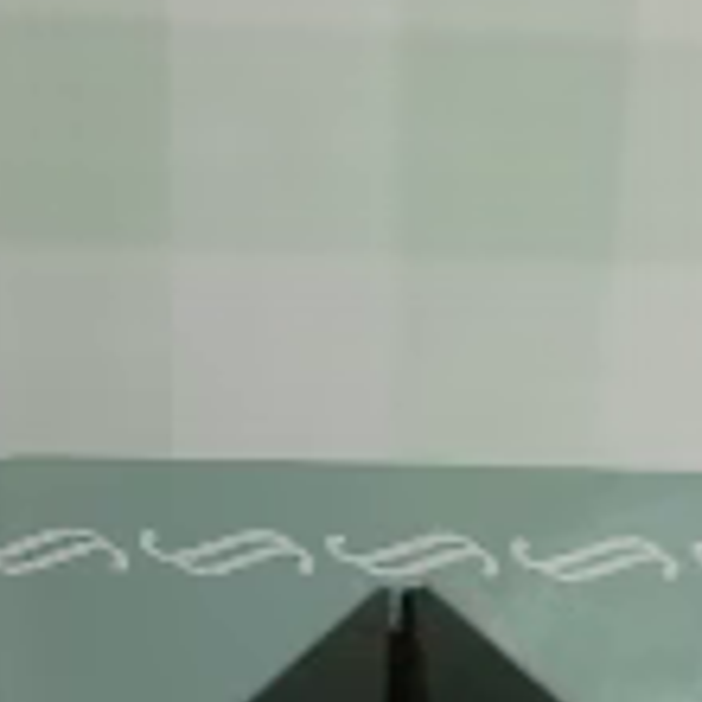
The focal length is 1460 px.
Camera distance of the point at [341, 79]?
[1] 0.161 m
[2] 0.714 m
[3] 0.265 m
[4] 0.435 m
3
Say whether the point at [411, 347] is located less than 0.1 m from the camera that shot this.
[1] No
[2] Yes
1
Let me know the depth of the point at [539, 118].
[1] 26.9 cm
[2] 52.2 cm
1
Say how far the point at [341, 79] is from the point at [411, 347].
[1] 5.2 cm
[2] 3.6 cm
1
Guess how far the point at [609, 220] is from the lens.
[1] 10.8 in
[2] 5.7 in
1
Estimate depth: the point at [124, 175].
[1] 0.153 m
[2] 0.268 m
2
